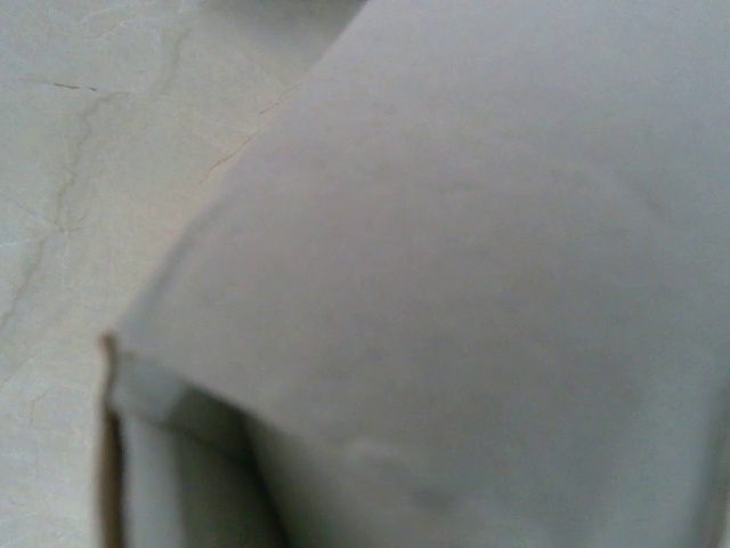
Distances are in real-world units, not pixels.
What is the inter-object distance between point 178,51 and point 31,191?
0.334ft

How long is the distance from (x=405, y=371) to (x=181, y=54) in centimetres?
21.5

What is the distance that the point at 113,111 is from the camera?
21.8cm

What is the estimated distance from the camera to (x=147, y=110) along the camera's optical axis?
0.23m

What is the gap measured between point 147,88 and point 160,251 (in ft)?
0.28

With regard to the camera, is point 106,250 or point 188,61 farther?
point 188,61

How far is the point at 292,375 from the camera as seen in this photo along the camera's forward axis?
0.11 metres

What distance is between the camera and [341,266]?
0.413 ft

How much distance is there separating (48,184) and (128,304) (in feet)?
0.21

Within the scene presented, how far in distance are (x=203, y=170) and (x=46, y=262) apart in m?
0.09

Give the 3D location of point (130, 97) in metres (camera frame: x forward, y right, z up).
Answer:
(0.222, -0.114, 0.089)

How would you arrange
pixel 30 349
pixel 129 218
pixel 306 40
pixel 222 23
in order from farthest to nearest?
pixel 306 40
pixel 222 23
pixel 129 218
pixel 30 349

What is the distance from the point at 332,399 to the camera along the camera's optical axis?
11.0cm

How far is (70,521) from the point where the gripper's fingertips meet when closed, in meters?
0.18

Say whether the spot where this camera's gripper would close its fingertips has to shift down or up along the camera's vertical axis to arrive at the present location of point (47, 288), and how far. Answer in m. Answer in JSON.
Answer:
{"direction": "up", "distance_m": 0.029}

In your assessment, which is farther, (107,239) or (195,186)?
(195,186)

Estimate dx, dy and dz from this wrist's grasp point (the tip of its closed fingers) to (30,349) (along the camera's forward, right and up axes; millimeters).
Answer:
(104, -146, 2)

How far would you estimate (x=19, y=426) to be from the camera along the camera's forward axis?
193mm

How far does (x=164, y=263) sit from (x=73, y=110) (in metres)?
0.08

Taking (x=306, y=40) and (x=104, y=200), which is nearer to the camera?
(x=104, y=200)

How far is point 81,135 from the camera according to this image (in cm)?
21.1

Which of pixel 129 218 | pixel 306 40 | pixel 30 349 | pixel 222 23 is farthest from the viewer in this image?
pixel 306 40

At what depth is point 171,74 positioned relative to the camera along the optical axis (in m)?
0.23

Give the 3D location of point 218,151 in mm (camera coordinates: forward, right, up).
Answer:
(241, -76, 67)

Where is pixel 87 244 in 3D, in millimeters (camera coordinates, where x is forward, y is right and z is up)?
(209, -128, 14)

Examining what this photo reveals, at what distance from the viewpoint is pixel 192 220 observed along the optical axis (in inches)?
9.09
